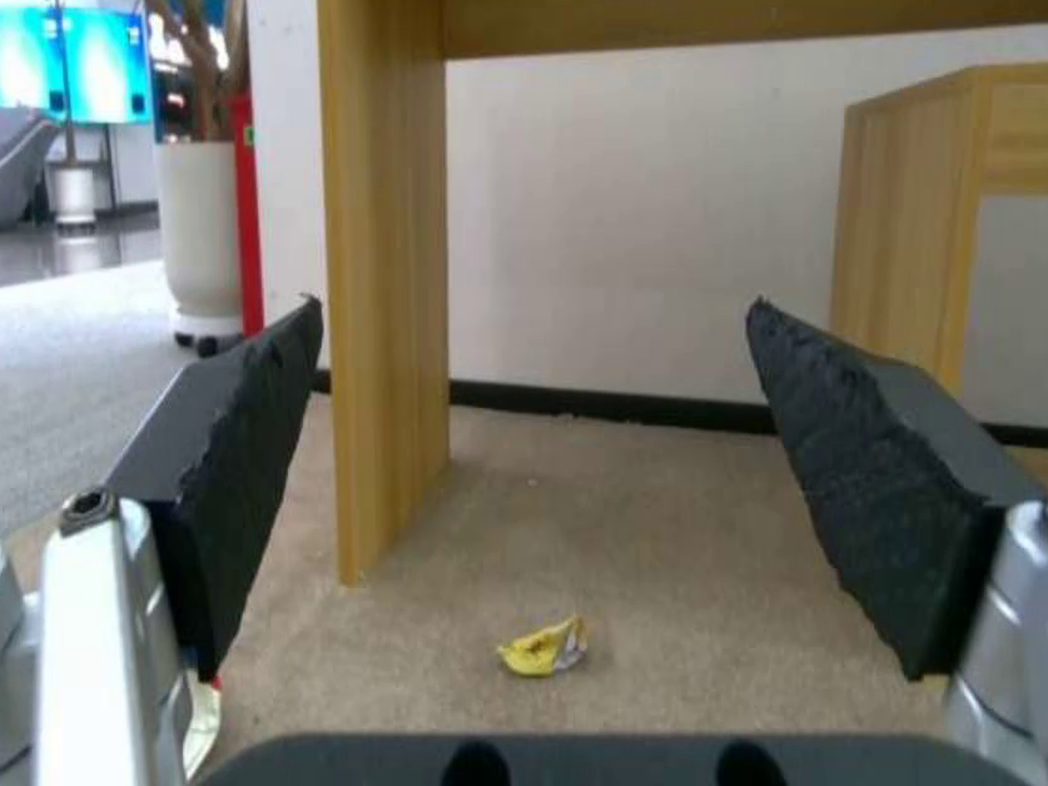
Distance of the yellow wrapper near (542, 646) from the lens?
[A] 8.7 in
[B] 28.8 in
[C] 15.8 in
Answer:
B
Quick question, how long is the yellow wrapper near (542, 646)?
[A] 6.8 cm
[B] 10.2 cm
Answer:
B
